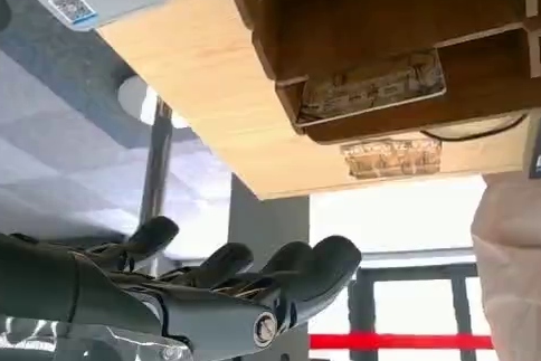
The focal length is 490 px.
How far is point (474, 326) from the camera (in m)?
3.09
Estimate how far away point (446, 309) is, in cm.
321.6
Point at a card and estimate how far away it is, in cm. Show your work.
Location: (370, 86)
Edges: (301, 103), (441, 70)
Apparent size = √((441 - 301)² + (103 - 70)²) = 144 px
Physical size ≈ 5.3 cm
Distance from the camera = focal length × physical size / apparent size = 490 × 5.3 / 144 = 18.0 cm
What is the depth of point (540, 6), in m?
0.17
